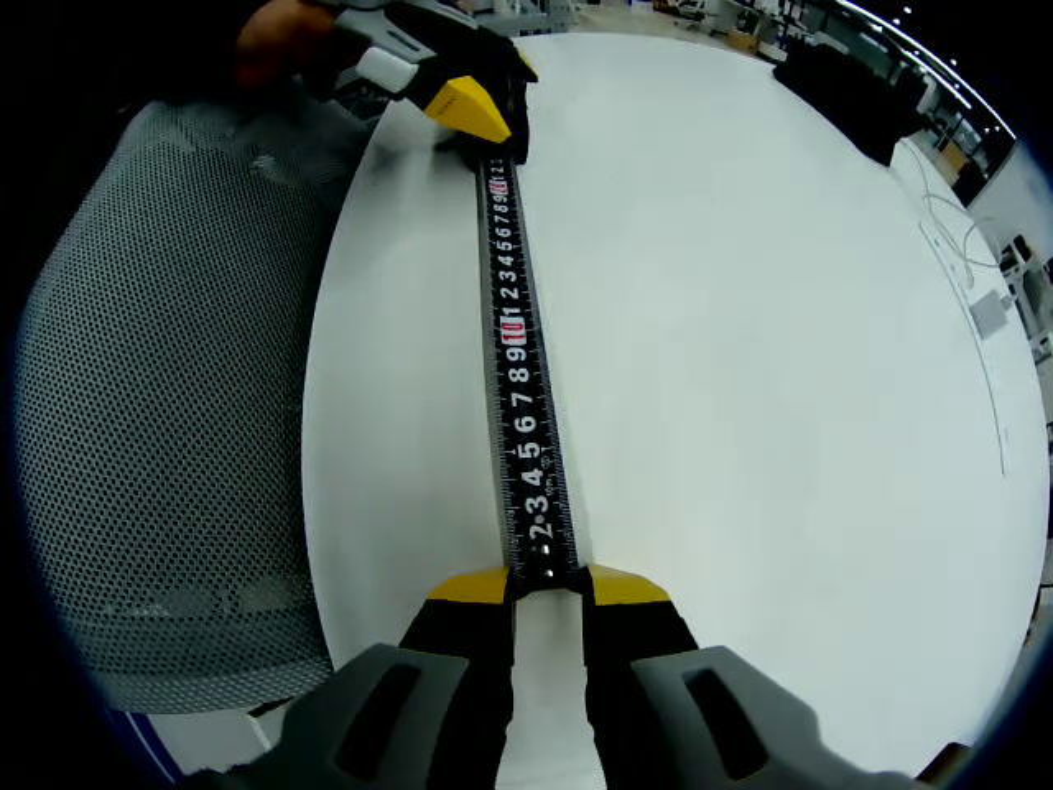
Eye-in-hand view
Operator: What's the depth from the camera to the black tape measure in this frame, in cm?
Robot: 12.4
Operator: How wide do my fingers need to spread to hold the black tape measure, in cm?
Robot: 2.3
